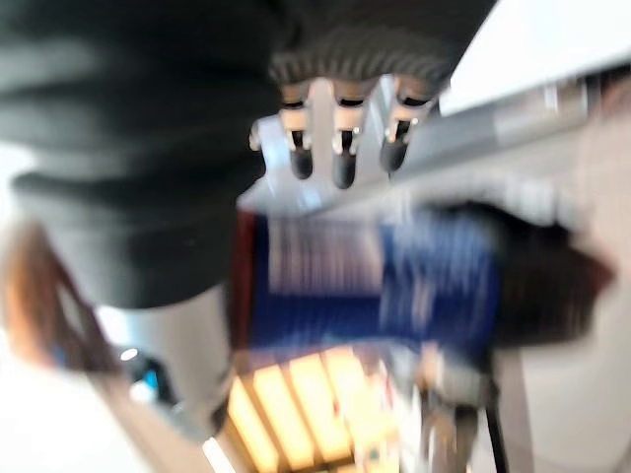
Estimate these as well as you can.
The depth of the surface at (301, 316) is 13 cm.
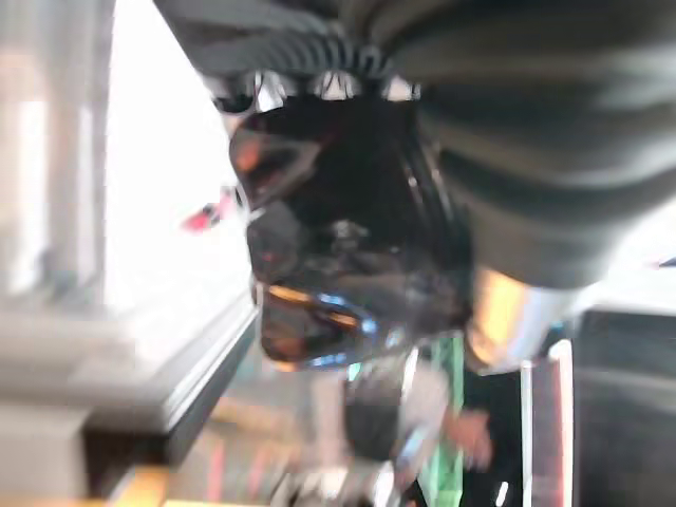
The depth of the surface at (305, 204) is 8 cm.
